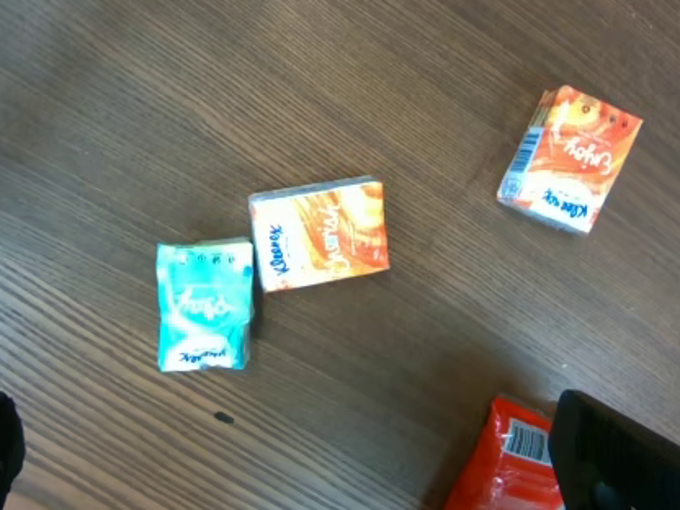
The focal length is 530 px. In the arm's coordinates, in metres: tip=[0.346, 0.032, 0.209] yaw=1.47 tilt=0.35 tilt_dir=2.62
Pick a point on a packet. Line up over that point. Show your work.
Packet: at (205, 272)
Going straight down, the gripper lands at: (234, 248)
Gap right in the image ≈ -0.015 m
Gap up in the image ≈ -0.013 m
Image right, in the arm's axes = (cos(yaw), sin(yaw)) = (cos(1.47), sin(1.47)) = (0.101, 0.995)
Image up, in the arm's axes = (-sin(yaw), cos(yaw)) = (-0.995, 0.101)
Move = gap right · image right + gap up · image up = -0.015 · (0.101, 0.995) + (-0.013) · (-0.995, 0.101) = (0.011, -0.016) m
New position = tip + move = (0.346, 0.032) + (0.011, -0.016) = (0.357, 0.016) m
Length of the move = √(0.011² + (-0.016)²) = 0.019 m
Lined up before moving (within 0.02 m)? 0.019 < 0.02, so yes
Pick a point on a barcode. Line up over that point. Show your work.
Barcode: at (527, 438)
Going straight down, the gripper lands at: (234, 248)
Gap right in the image ≈ 0.180 m
Gap up in the image ≈ -0.124 m
Image right, in the arm's axes = (cos(yaw), sin(yaw)) = (cos(1.47), sin(1.47)) = (0.101, 0.995)
Image up, in the arm's axes = (-sin(yaw), cos(yaw)) = (-0.995, 0.101)
Move = gap right · image right + gap up · image up = 0.180 · (0.101, 0.995) + (-0.124) · (-0.995, 0.101) = (0.142, 0.167) m
New position = tip + move = (0.346, 0.032) + (0.142, 0.167) = (0.488, 0.199) m
Length of the move = √(0.142² + 0.167²) = 0.219 m
Lined up before moving (within 0.02 m)? 0.219 ≥ 0.02, so no
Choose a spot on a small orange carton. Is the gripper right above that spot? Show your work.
Small orange carton: at (577, 139)
Going straight down, the gripper lands at: (234, 248)
Gap right in the image ≈ 0.194 m
Gap up in the image ≈ 0.059 m
Image right, in the arm's axes = (cos(yaw), sin(yaw)) = (cos(1.47), sin(1.47)) = (0.101, 0.995)
Image up, in the arm's axes = (-sin(yaw), cos(yaw)) = (-0.995, 0.101)
Move = gap right · image right + gap up · image up = 0.194 · (0.101, 0.995) + 0.059 · (-0.995, 0.101) = (-0.039, 0.199) m
New position = tip + move = (0.346, 0.032) + (-0.039, 0.199) = (0.307, 0.231) m
Length of the move = √((-0.039)² + 0.199²) = 0.203 m
Lined up (within 0.02 m)? 0.203 ≥ 0.02, so no
